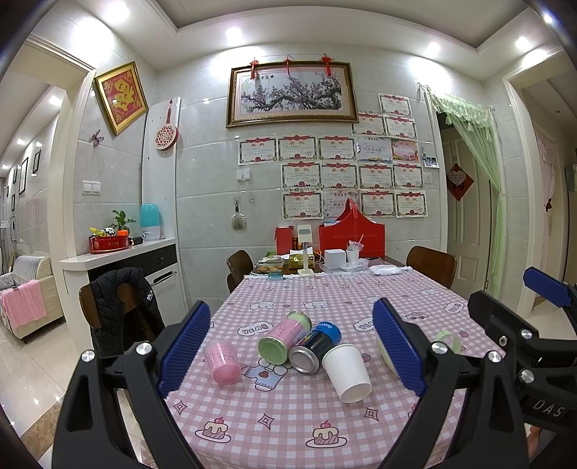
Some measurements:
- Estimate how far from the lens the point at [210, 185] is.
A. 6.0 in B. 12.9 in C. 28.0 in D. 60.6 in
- D.
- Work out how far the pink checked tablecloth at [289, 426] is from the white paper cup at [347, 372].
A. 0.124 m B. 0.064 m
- A.
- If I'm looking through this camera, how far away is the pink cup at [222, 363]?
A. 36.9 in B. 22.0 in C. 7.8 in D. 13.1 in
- D.
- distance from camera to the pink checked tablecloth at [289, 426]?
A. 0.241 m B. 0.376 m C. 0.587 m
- A.
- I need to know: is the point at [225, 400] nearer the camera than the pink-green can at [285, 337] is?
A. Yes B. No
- A.
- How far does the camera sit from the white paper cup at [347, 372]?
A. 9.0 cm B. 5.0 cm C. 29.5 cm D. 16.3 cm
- C.
